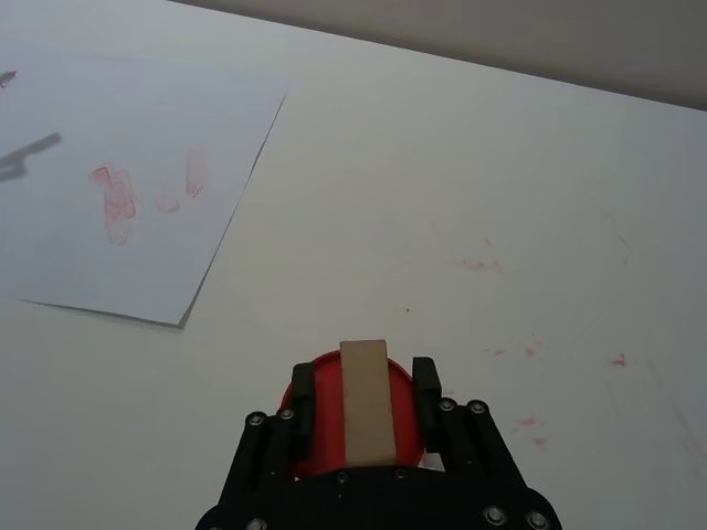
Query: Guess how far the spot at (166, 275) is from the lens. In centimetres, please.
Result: 23.6
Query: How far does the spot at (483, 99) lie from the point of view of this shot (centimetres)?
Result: 31.1
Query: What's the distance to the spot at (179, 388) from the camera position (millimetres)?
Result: 203
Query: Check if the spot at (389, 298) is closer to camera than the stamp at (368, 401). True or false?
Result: false
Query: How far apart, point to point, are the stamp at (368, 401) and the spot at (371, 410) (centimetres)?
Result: 0.3
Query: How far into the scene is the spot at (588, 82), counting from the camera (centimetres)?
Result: 32.3
